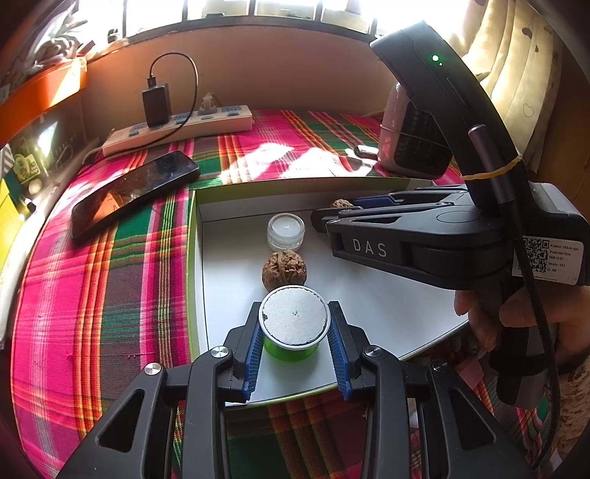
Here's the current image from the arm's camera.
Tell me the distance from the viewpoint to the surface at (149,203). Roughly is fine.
Somewhere near 19 centimeters.

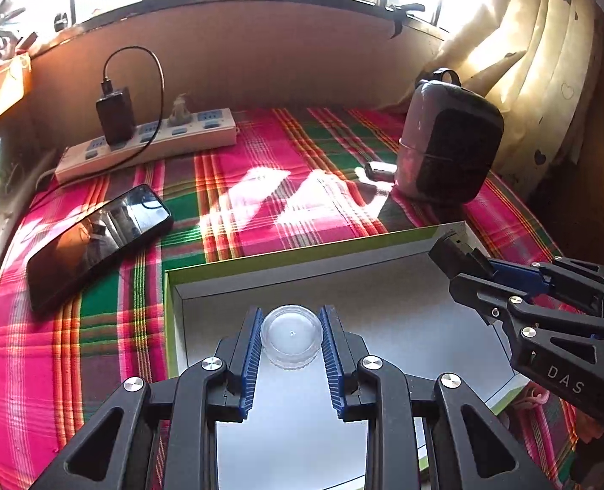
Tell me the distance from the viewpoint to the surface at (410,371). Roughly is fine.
Somewhere near 15 centimeters.

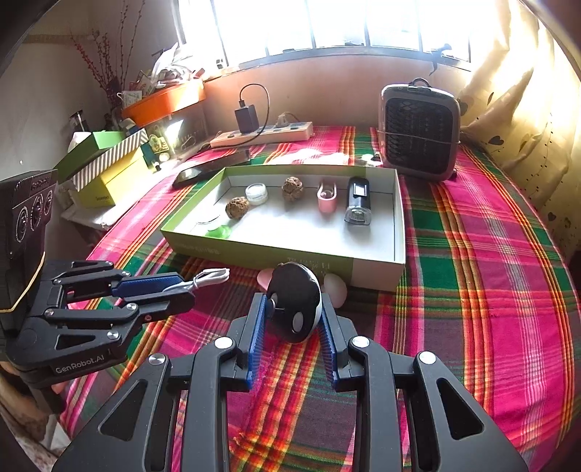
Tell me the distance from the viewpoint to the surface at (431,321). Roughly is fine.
Somewhere near 14 centimeters.

